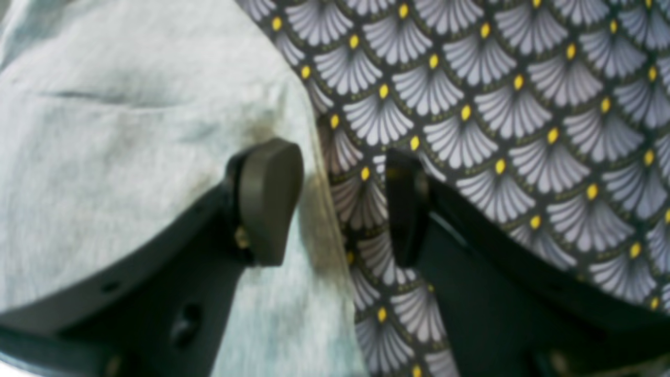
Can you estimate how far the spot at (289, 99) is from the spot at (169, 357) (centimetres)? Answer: 11.4
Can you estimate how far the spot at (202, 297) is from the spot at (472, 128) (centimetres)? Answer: 12.9
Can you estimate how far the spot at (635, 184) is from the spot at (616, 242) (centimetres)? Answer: 2.7
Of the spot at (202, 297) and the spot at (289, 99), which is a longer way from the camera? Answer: spot at (289, 99)
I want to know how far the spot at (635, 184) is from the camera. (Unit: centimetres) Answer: 12.7
